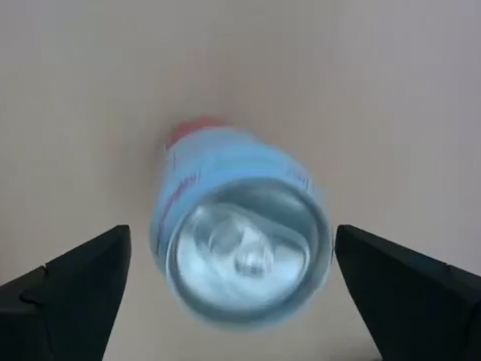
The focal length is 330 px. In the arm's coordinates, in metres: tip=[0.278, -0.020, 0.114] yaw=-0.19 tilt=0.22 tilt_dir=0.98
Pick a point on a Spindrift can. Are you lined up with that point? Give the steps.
Spindrift can: pixel (239, 229)
Going straight down, the gripper lands at: (233, 239)
Offset right in the image ≈ 0.001 m
Offset up in the image ≈ 0.003 m
Image right, in the arm's axes = (cos(yaw), sin(yaw)) = (cos(-0.19), sin(-0.19)) = (0.982, -0.189)
Image up, in the arm's axes = (-sin(yaw), cos(yaw)) = (0.189, 0.982)
Move = offset right × image right + offset up × image up = 0.001 × (0.982, -0.189) + 0.003 × (0.189, 0.982) = (0.002, 0.003) m
New position = tip + move = (0.278, -0.020) + (0.002, 0.003) = (0.280, -0.017) m
Length of the move = √(0.002² + 0.003²) = 0.004 m
Lined up (within 0.02 m)? 0.004 < 0.02, so yes
